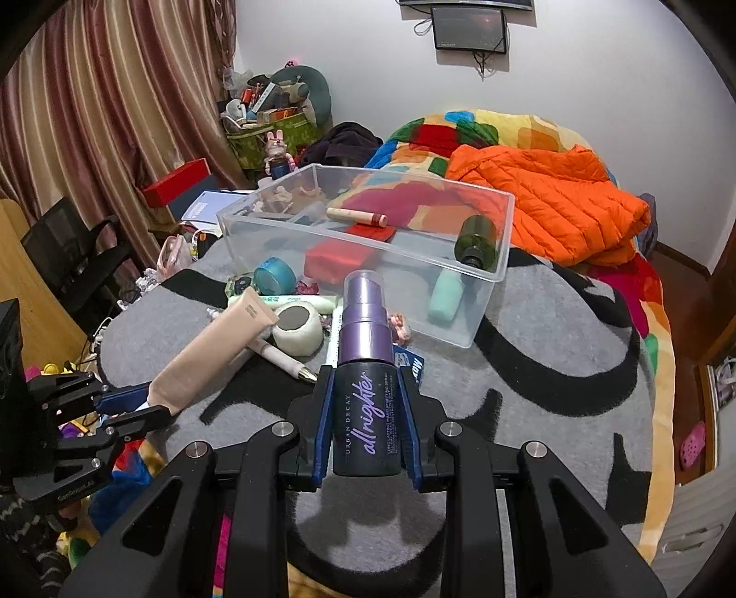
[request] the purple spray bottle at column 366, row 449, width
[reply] 1in.
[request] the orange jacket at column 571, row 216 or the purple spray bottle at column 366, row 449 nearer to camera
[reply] The purple spray bottle.
